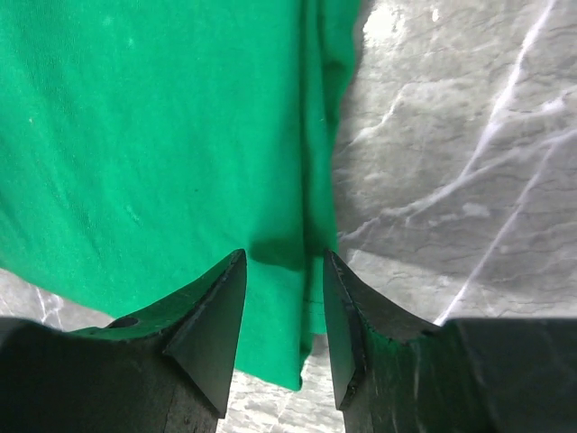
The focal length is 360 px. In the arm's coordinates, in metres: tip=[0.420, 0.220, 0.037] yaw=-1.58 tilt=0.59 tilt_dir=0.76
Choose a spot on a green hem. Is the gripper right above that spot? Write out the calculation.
Green hem: pixel (288, 298)
Spot straight below the gripper: (283, 258)
Offset right in the picture ≈ 0.002 m
Offset up in the picture ≈ -0.021 m
Picture right, in the arm's axes = (cos(yaw), sin(yaw)) = (cos(-1.58), sin(-1.58)) = (-0.009, -1.000)
Picture up, in the arm's axes = (-sin(yaw), cos(yaw)) = (1.000, -0.009)
Move = offset right × picture right + offset up × picture up = 0.002 × (-0.009, -1.000) + (-0.021) × (1.000, -0.009) = (-0.021, -0.002) m
Goal = tip + move = (0.420, 0.220) + (-0.021, -0.002) = (0.399, 0.218) m
Distance to move = √((-0.021)² + (-0.002)²) = 0.021 m
Lined up (within 0.02 m)? 0.021 ≥ 0.02, so no
